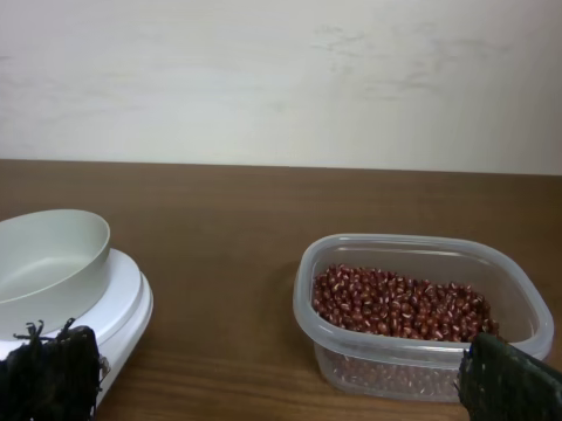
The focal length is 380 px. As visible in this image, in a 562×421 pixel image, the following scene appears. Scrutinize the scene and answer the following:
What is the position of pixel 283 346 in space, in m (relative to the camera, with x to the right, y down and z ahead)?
(0.003, 0.111, 0.309)

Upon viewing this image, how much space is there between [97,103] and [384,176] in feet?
1.576

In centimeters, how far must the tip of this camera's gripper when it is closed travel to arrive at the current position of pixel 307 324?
14.6

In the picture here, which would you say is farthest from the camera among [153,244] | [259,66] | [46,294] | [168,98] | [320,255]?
[168,98]

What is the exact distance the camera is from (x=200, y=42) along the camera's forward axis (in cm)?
55.9

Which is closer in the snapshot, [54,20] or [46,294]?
[46,294]

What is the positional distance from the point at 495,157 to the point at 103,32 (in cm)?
62.9

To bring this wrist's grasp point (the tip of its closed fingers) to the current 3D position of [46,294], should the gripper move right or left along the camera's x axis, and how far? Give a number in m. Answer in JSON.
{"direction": "left", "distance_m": 0.156}

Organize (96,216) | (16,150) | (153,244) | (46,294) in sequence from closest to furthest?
(46,294), (96,216), (153,244), (16,150)

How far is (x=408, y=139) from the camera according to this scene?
590 millimetres

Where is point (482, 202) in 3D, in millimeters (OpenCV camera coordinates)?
(276, -11, 514)

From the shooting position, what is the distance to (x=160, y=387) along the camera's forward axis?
27.9cm

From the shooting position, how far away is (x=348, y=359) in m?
0.243

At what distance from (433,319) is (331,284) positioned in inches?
2.99

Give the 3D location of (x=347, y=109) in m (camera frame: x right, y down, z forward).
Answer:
(0.101, -0.155, 0.578)

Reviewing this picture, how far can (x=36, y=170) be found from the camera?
643 millimetres

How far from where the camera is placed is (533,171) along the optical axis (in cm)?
58.9

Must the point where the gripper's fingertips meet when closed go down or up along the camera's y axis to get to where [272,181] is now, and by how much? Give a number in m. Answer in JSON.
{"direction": "up", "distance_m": 0.079}

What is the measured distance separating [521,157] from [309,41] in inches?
14.57

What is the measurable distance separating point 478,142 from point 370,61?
0.209 metres

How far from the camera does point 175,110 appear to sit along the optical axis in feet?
2.012

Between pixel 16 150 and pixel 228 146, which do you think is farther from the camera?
pixel 16 150

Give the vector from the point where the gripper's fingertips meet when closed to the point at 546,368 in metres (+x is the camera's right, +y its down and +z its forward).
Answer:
(0.049, -0.005, -0.024)

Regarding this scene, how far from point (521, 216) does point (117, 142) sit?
0.625 m

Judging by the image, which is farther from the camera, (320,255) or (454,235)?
(454,235)

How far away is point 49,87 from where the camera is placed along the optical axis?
2.035 ft

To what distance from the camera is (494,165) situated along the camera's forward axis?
23.29 inches
